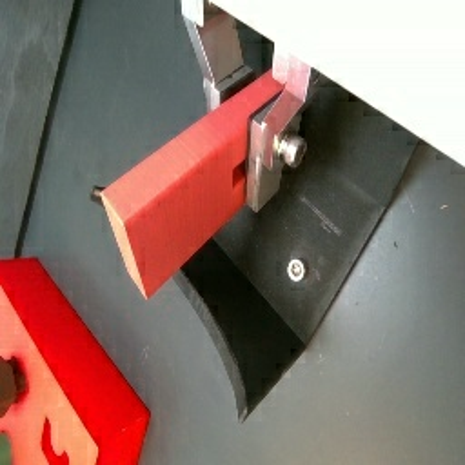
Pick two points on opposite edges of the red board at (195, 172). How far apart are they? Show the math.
Actual size ≈ 4.2 cm
Opposite edges: (168, 144), (235, 213)
Apparent size = √((235 − 168)² + (213 − 144)²) = 96 px
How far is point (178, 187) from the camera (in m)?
0.108
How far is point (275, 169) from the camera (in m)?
0.137
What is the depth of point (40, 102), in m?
0.316
